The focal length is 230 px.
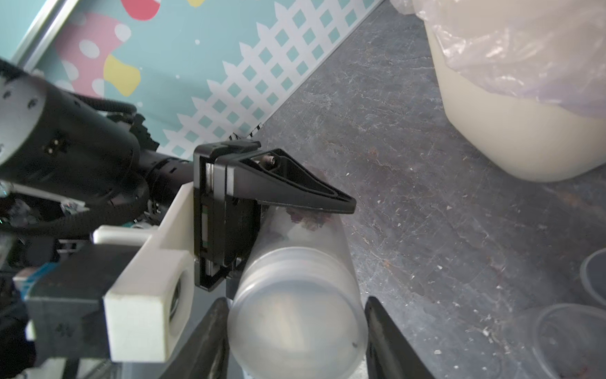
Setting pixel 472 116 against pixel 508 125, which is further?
pixel 472 116

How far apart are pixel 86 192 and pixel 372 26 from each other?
625 mm

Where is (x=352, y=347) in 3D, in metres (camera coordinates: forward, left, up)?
(0.089, -0.019, -0.056)

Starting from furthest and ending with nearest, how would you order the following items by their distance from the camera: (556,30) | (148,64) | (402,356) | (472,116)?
(148,64) > (472,116) > (556,30) > (402,356)

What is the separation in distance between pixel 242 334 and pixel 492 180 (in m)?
0.354

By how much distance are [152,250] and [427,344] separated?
1.043ft

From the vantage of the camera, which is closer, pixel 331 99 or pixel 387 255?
pixel 387 255

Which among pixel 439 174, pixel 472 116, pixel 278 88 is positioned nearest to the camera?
pixel 472 116

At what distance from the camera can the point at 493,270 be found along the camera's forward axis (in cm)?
27.5

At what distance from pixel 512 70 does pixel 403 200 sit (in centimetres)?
24.6

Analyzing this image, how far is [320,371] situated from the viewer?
0.092m

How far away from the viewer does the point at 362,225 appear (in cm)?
38.2

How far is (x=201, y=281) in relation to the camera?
167 mm

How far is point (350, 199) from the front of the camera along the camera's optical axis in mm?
149

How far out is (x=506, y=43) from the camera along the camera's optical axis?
0.129 m

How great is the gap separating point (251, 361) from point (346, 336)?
0.038m

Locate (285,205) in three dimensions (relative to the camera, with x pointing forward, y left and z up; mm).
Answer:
(143, 11, -9)

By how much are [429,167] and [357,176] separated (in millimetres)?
114

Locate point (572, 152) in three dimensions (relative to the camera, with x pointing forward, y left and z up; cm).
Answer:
(21.7, -24.7, 3.1)

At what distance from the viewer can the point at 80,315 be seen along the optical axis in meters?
0.078

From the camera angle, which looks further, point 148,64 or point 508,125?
point 148,64

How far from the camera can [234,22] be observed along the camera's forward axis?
537 mm

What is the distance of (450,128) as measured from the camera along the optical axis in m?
0.363
